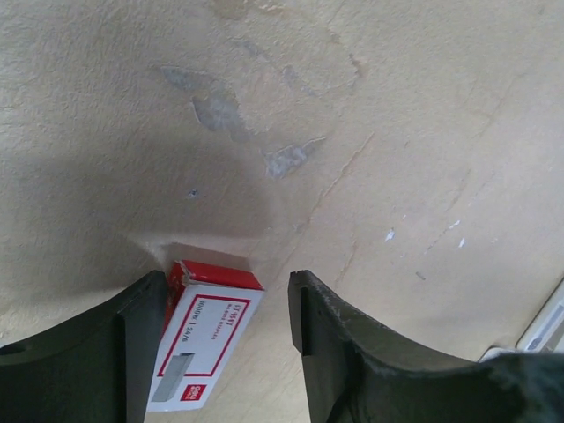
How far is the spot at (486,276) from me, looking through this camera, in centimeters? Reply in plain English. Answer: Along the camera's viewing axis, the spot at (486,276) is 29.5 cm out.
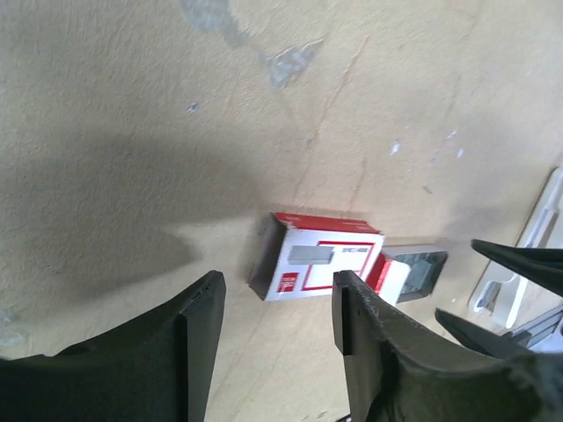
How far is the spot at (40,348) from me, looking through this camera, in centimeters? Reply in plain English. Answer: Along the camera's viewing axis, the spot at (40,348) is 13.6 cm out.
